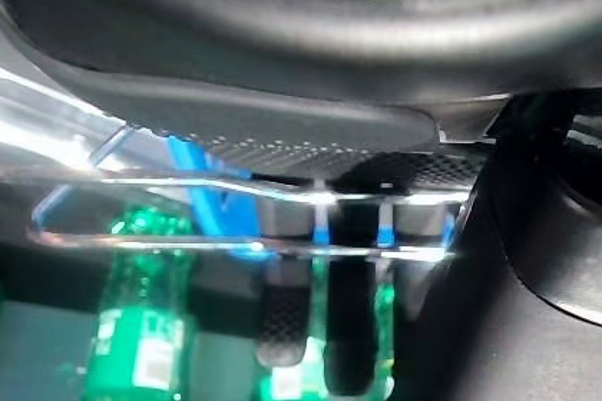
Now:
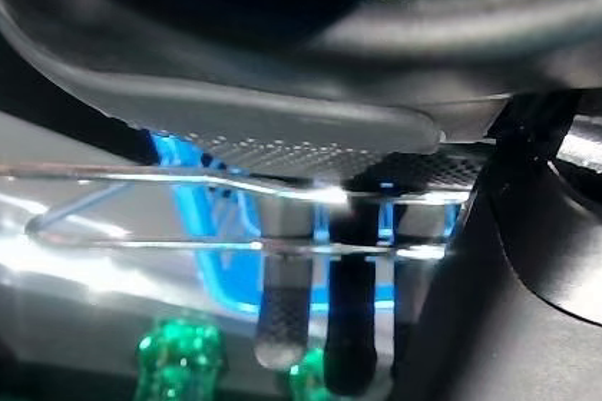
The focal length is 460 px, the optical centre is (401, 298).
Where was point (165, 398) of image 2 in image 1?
[138, 285]
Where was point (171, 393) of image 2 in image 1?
[144, 280]
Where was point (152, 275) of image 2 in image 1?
[124, 157]
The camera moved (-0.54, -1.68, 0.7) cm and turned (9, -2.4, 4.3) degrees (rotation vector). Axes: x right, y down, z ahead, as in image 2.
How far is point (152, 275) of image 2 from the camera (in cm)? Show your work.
Same point in image 1: (124, 157)
Lens distortion: small
With the camera's turn undone = (124, 157) rotated by (-9, 2.4, -4.3) degrees = (151, 254)
Disparity in y = 254 − 275 = -21 px
Pixels from centre = 254 − 298 = -44 px
Depth = (focal length × move down − pixels from centre × move ahead) ÷ disparity = (460 × (-1.68) − (-44) × 0.7) ÷ (-21) = (-772.8 − (-30.8)) ÷ (-21) = -742 ÷ (-21) = 35.3 cm
